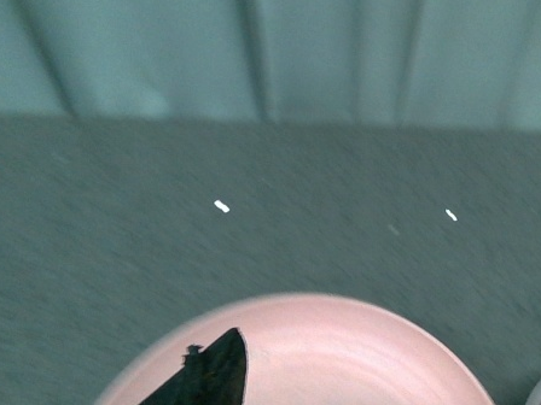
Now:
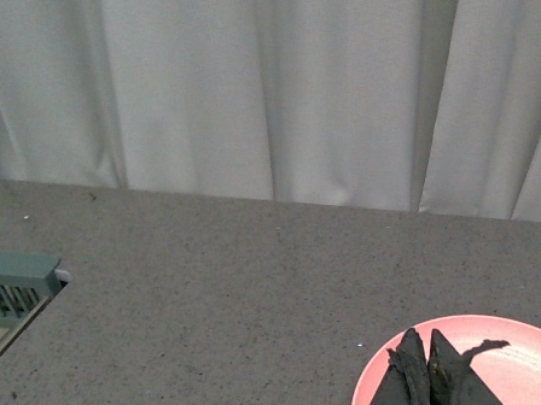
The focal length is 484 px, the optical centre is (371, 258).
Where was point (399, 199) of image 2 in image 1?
[240, 105]
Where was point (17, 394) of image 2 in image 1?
out of view
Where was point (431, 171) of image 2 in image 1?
[273, 63]
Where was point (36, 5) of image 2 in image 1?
out of view
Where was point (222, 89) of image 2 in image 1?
out of view
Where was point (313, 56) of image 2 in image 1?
out of view
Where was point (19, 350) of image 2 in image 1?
out of view
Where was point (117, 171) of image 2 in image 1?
out of view
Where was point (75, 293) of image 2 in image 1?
out of view
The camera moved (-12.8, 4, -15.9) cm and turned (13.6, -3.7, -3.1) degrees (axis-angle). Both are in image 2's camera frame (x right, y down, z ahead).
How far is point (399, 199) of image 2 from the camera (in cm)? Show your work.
Same point in image 1: (240, 105)
Lens distortion: small
With the camera's turn undone = (240, 105) rotated by (-13.6, 3.7, 3.1) degrees = (283, 220)
Shift in x = 283 - 399 = -116 px
Pixels from centre = 283 - 371 = -88 px
Depth = (focal length × move right - pixels from centre × move ahead) / shift = (484 × (-12.8) - (-88) × (-15.9)) / (-116) = (-6195.2 - 1399.2) / (-116) = -7594.4 / (-116) = 65.5 cm
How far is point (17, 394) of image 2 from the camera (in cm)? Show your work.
Same point in image 1: out of view, so can't triangulate
Estimated depth ≈ 39.6 cm
